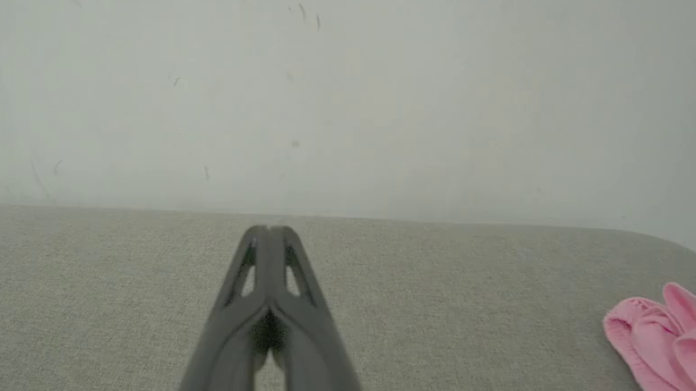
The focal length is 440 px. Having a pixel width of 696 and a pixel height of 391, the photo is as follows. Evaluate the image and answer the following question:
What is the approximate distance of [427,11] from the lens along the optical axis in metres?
0.500

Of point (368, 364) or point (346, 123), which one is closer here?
point (368, 364)

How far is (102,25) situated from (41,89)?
0.430ft

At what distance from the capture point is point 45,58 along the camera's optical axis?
1.633 feet

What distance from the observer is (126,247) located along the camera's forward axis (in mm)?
394

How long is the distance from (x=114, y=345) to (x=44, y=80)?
0.413 meters

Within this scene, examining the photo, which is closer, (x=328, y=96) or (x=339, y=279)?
(x=339, y=279)

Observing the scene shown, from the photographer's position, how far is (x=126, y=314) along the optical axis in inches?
12.32

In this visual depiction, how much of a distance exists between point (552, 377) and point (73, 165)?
0.599 m

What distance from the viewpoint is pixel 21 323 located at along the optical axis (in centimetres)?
29.1

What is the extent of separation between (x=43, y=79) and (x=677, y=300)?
2.202 ft

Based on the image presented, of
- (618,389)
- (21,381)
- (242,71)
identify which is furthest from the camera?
(242,71)

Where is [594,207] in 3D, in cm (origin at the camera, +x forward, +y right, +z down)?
(62.7, 31.4, 1.4)

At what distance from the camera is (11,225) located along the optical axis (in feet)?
1.350

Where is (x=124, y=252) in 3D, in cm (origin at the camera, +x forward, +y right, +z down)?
(38.5, -20.7, 5.4)

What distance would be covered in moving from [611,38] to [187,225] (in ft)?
1.656

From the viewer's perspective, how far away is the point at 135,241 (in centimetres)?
40.4

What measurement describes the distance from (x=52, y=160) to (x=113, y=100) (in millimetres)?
141

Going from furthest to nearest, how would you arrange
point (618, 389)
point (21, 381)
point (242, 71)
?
point (242, 71) → point (618, 389) → point (21, 381)

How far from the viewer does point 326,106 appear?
547 mm

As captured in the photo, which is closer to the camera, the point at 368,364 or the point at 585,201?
the point at 368,364

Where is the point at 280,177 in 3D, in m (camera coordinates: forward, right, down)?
(0.589, -0.091, -0.024)

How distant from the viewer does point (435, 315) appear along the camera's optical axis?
1.162 ft
